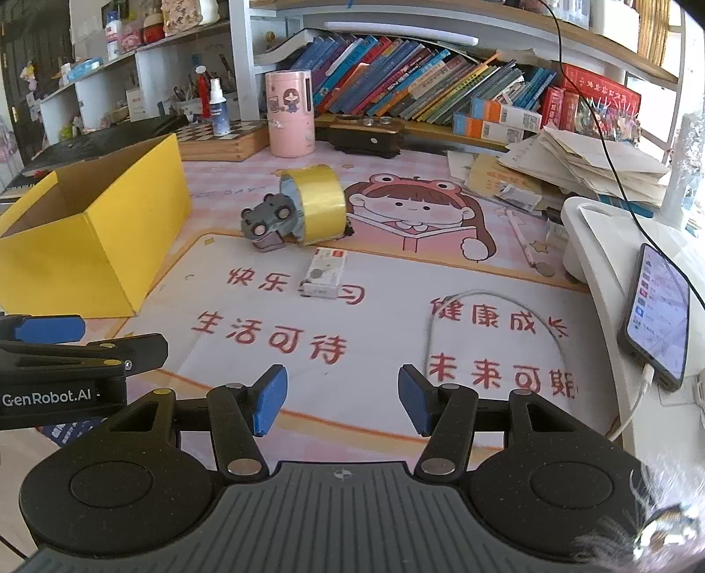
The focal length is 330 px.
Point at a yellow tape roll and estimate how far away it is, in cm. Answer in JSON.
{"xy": [321, 195], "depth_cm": 30.4}
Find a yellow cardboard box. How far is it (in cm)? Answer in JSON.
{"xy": [87, 241], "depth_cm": 21.6}
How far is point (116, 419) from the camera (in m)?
0.067
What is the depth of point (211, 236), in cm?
38.3
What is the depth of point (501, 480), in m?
0.050
